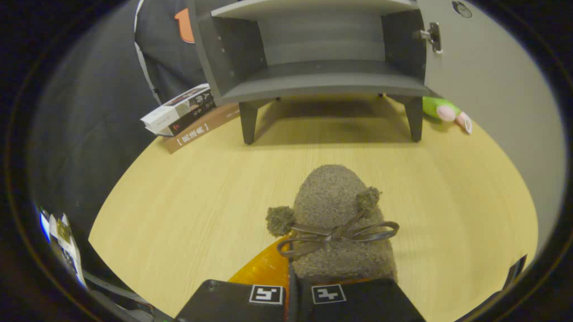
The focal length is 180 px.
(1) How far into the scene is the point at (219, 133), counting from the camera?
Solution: Approximately 436 mm.
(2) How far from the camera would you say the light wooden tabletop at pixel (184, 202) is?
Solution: The camera is 269 mm from the light wooden tabletop at pixel (184, 202).
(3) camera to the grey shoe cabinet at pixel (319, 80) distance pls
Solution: About 264 mm from the camera.
